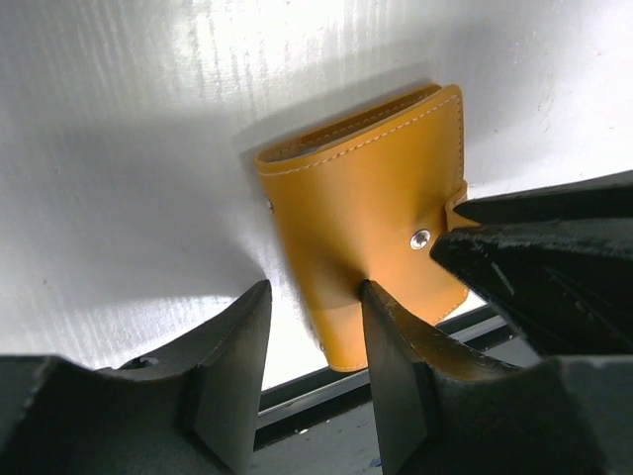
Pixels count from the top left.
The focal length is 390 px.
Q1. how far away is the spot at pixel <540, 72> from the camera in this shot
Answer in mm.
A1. Roughly 152 mm from the viewpoint.

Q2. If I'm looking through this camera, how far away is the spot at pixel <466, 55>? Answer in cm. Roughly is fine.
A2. 13 cm or so.

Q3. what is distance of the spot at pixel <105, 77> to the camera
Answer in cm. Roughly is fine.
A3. The spot at pixel <105, 77> sits about 10 cm away.

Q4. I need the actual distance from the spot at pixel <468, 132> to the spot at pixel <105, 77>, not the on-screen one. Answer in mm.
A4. Around 126 mm.

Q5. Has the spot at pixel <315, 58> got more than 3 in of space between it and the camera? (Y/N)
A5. Y

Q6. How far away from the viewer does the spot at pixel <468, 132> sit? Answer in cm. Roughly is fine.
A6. Maybe 15 cm.

